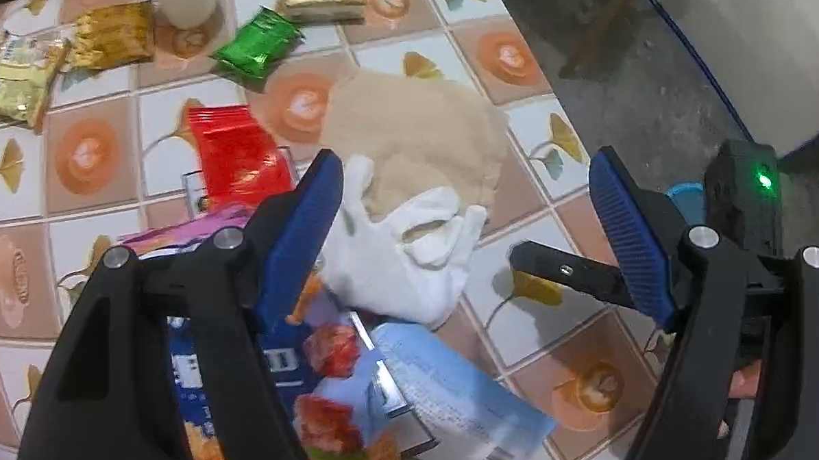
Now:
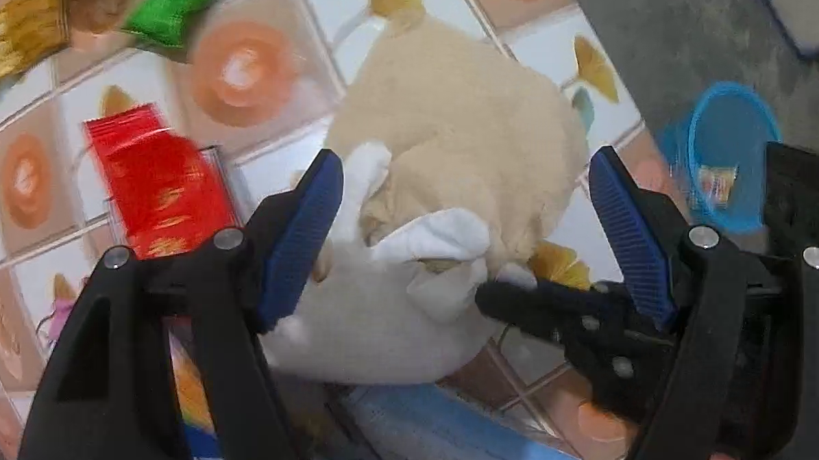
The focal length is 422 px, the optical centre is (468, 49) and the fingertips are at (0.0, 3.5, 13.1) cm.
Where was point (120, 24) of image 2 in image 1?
[209, 53]
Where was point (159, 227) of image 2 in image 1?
[236, 195]
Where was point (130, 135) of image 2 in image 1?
[228, 124]
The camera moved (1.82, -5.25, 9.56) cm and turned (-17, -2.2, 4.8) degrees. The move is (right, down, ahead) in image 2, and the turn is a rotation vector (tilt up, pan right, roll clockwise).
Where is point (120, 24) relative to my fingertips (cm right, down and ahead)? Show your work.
Match in image 1: (209, 53)
Lens distortion: too large to triangulate
Depth ≈ 21.4 cm
Right of the camera ≈ -23.6 cm
Down from the camera ≈ -1.7 cm
Offset = (right, down, depth) - fingertips = (-23.6, -1.7, 21.4) - (0.0, 3.5, 13.1) = (-23.6, -5.2, 8.3) cm
Would closing now pinch that exact spot? no
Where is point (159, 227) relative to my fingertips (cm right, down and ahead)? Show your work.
Match in image 1: (236, 195)
Lens distortion: too large to triangulate
Depth ≈ 14.8 cm
Right of the camera ≈ -14.8 cm
Down from the camera ≈ 8.5 cm
Offset = (right, down, depth) - fingertips = (-14.8, 8.5, 14.8) - (0.0, 3.5, 13.1) = (-14.8, 5.0, 1.7) cm
Would closing now pinch that exact spot? no
